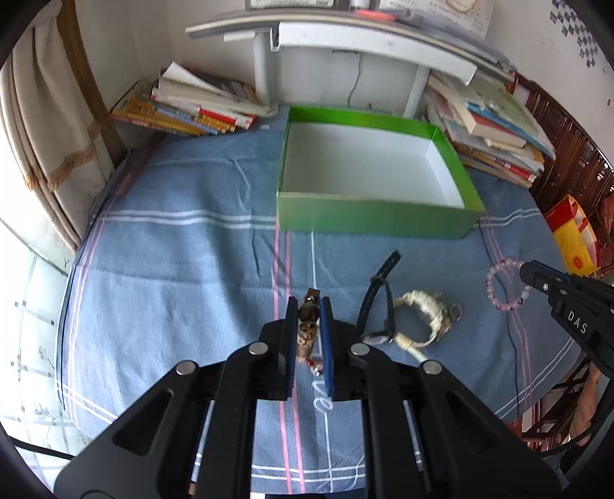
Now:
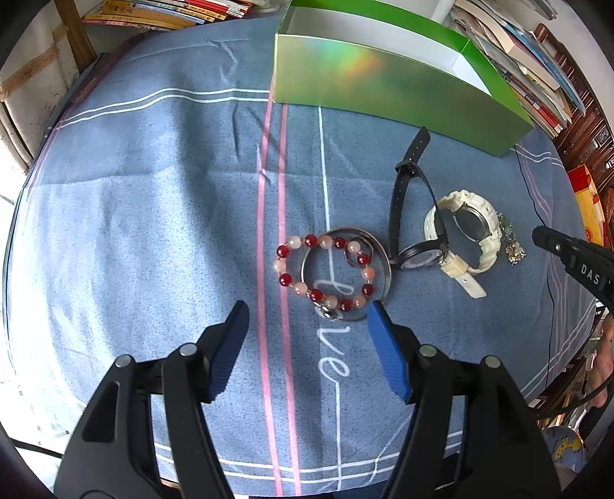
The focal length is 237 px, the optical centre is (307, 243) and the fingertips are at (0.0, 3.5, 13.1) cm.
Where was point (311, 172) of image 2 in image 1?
[307, 285]
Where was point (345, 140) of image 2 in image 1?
[330, 258]
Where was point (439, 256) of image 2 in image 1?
[388, 339]
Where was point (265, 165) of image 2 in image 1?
[277, 283]
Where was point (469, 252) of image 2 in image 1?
[421, 330]
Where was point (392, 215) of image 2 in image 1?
[362, 311]
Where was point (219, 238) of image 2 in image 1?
[253, 332]
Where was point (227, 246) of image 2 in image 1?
[258, 336]
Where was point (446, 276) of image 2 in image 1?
[401, 348]
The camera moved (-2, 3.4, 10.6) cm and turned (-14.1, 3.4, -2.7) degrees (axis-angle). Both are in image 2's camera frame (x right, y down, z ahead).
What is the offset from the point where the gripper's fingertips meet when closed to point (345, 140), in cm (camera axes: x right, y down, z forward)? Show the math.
Match in image 1: (330, 258)
Lens distortion: too large to triangulate
Depth by eye ≈ 18.2 cm
Right of the camera ≈ 3.2 cm
Down from the camera ≈ -8.6 cm
From the fingertips = (right, down, depth) − fingertips = (3.2, -8.6, 18.2) − (0.0, 3.5, 13.1) = (3.2, -12.1, 5.1) cm
Is that point where the fingertips would close? no
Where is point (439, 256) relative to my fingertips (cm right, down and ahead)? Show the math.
Match in image 1: (388, 339)
Lens distortion: large, but it has little effect on this depth
Corrected for the turn = (388, 339) rotated by (14.1, -3.4, 2.7) degrees = (365, 278)
Parallax in x = 365 − 439 = -74 px
Pixels from centre = 365 − 307 = 58 px
Depth = (focal length × move right − pixels from centre × move ahead) ÷ parallax = (237 × (-2) − 58 × 10.6) ÷ (-74) = (-474 − 614.8) ÷ (-74) = -1088.8 ÷ (-74) = 14.7 cm
Right of the camera ≈ 9.3 cm
Down from the camera ≈ 0.9 cm
From the fingertips = (right, down, depth) − fingertips = (9.3, 0.9, 14.7) − (0.0, 3.5, 13.1) = (9.3, -2.6, 1.6) cm
Is that point where the fingertips would close? no
